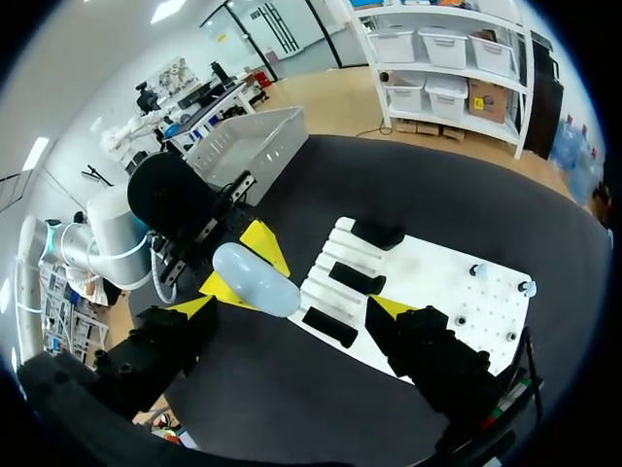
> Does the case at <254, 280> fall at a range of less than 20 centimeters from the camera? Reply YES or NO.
YES
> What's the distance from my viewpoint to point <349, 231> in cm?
about 27.2 centimeters
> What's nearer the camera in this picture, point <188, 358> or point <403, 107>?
point <188, 358>
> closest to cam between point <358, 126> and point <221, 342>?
point <221, 342>
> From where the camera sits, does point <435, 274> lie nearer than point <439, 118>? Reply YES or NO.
YES
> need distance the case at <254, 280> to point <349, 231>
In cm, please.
about 19.5 centimeters
